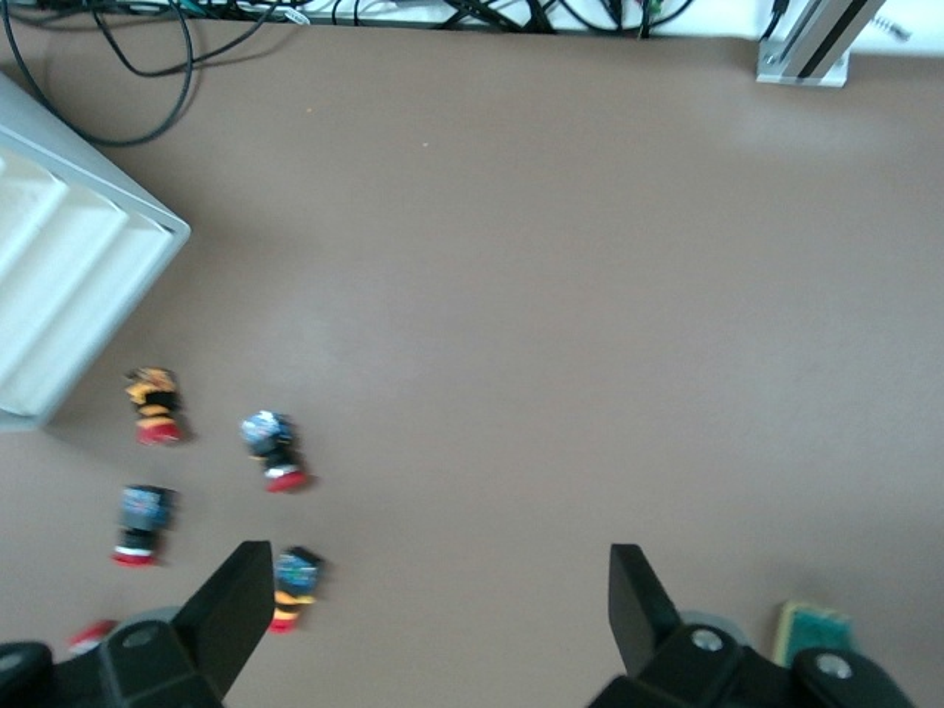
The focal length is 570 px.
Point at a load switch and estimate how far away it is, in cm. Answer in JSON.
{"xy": [813, 630], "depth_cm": 47.8}
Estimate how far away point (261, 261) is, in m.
0.613
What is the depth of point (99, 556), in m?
0.610
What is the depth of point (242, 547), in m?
0.144
